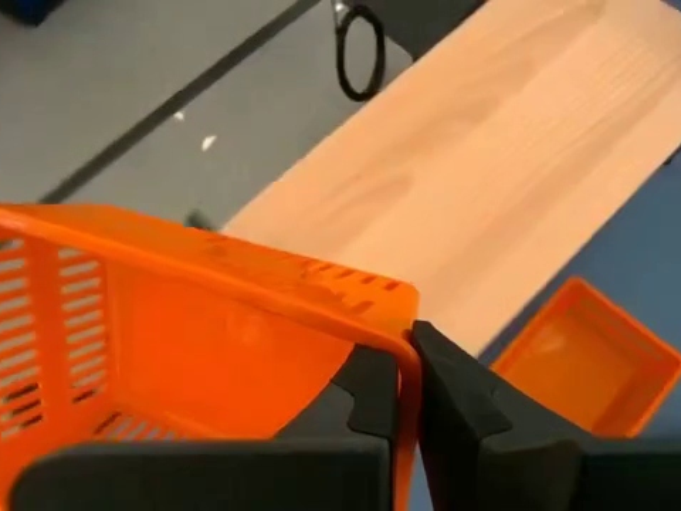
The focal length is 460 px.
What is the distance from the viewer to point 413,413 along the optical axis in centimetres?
9.0

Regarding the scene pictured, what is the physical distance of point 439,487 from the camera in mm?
80

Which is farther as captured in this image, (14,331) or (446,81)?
(446,81)

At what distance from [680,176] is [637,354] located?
209 millimetres

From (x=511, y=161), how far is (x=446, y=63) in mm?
104

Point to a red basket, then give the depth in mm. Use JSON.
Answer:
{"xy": [136, 348], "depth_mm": 185}

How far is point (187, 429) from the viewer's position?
187 mm

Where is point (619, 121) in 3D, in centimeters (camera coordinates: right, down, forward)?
(21.2, -10.2, 33.5)

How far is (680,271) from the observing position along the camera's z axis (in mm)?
428

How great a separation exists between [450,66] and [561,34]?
0.312 feet

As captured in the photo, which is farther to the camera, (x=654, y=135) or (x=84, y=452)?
(x=654, y=135)

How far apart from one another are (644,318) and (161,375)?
433mm

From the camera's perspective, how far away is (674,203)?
45.1cm

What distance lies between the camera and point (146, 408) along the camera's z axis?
193mm

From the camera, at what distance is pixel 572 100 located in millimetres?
347

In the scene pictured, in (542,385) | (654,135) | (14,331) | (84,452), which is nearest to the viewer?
(84,452)

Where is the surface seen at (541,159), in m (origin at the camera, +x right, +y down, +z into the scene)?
(0.151, -0.072, 0.335)

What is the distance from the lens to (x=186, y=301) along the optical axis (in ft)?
0.560
